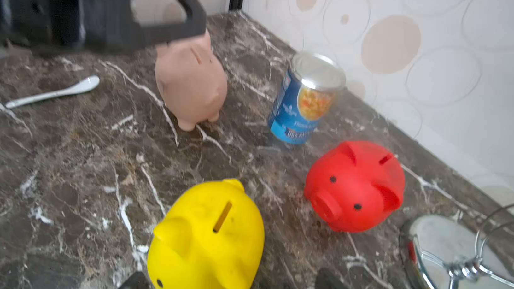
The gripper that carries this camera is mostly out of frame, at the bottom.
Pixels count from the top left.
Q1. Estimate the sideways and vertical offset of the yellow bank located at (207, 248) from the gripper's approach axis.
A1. Left by 0.019 metres; down by 0.040 metres

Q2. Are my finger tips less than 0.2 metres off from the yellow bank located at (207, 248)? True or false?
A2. True

